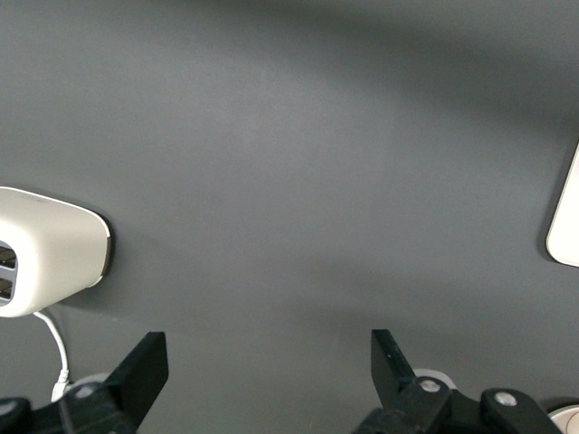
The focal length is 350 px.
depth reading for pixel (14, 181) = 0.585 m
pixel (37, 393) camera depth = 0.643 m
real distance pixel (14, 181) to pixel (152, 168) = 0.242 m
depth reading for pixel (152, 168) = 0.566 m
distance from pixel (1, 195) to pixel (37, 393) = 0.378 m
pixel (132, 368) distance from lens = 0.120 m
